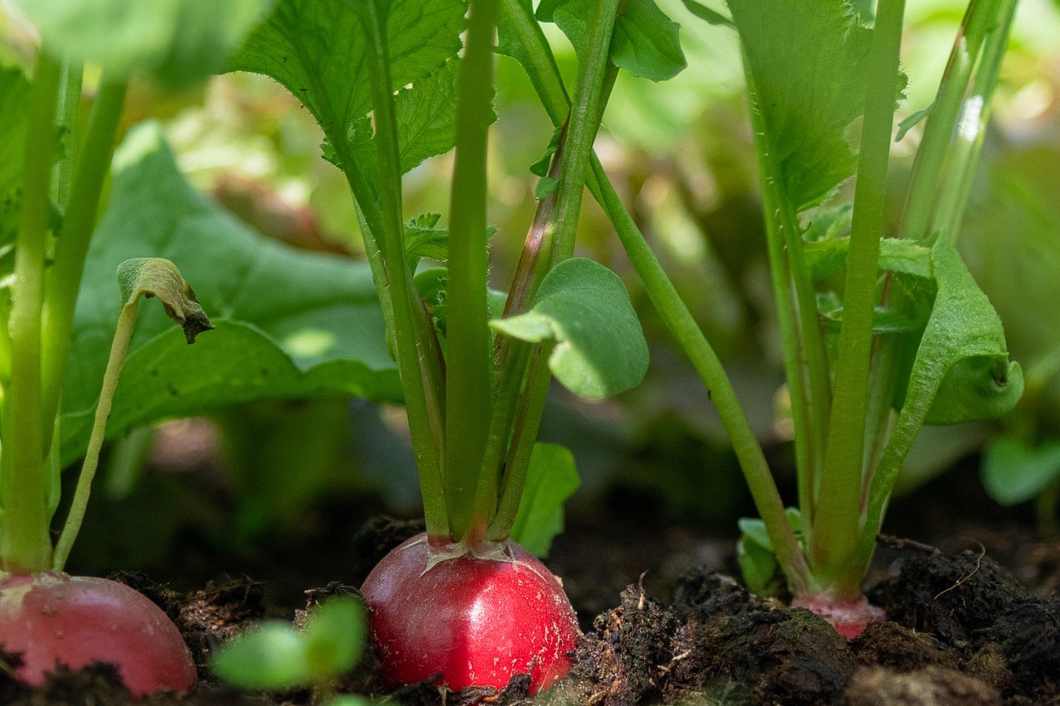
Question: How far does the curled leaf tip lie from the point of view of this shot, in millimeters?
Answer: It's roughly 169 mm from the lens.

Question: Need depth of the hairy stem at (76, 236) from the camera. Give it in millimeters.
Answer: I'd estimate 162 mm.

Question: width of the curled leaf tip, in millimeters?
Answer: Approximately 7 mm.

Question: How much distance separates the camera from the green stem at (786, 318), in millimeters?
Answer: Roughly 205 mm.

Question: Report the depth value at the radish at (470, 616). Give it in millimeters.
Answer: Maybe 171 mm.

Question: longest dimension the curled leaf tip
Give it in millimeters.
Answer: About 13 mm, I think.

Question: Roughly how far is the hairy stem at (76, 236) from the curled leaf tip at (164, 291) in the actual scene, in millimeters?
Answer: About 12 mm apart.

